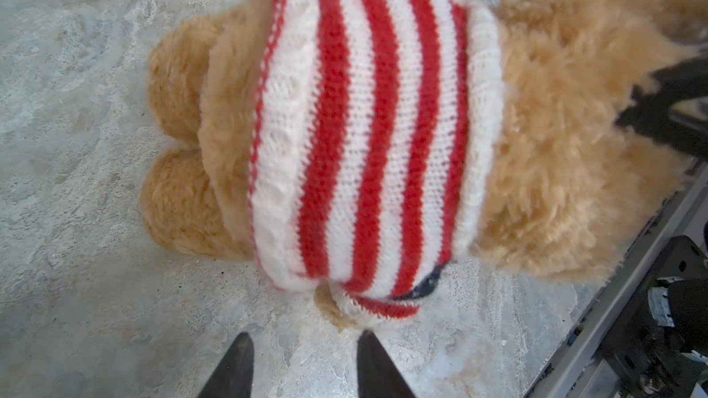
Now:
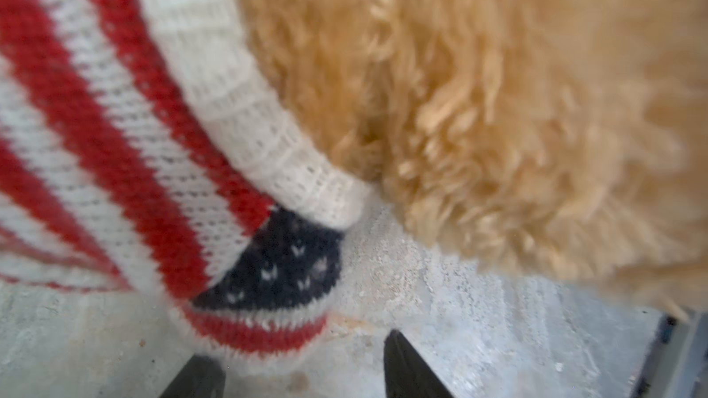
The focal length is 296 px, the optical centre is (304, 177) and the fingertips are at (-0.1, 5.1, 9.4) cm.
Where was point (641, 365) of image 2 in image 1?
[553, 353]
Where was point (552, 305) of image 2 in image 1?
[508, 302]
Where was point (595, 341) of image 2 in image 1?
[529, 331]
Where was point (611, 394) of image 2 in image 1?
[531, 366]
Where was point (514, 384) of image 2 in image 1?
[473, 347]
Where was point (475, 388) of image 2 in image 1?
[448, 344]
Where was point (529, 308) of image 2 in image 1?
[493, 300]
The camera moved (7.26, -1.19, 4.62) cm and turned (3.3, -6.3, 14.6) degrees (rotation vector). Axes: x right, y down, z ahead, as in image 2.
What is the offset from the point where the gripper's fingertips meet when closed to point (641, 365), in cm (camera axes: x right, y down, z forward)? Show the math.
Match in image 1: (553, 353)
Lens distortion: small, but non-square pixels can throw off triangulation
Depth: about 18.0 cm
Right of the camera: about 20.6 cm
Down from the camera: about 10.6 cm
From the fingertips = (right, down, depth) - fingertips = (20.6, 10.6, 18.0) - (-0.1, 5.1, 9.4) = (20.7, 5.5, 8.6) cm
Would closing now pinch that exact spot? no
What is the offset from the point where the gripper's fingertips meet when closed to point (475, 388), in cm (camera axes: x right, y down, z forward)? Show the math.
Match in image 1: (448, 344)
Lens distortion: small
Without the rotation = (448, 344) rotated by (-3.3, 6.3, -14.6) degrees = (541, 329)
Disparity in x = 541 - 475 = 66 px
Pixels from centre = 541 - 304 = 237 px
Depth = (focal length * move right - pixels from centre * move ahead) / disparity = (296 * 7.26 - 237 * 4.62) / 66 = (2148.96 - 1094.94) / 66 = 1054.02 / 66 = 16.0 cm
Right of the camera: about 9.3 cm
Down from the camera: about 10.7 cm
From the fingertips = (right, down, depth) - fingertips = (9.3, 10.7, 16.0) - (-0.1, 5.1, 9.4) = (9.4, 5.6, 6.6) cm
Would closing now pinch that exact spot? no
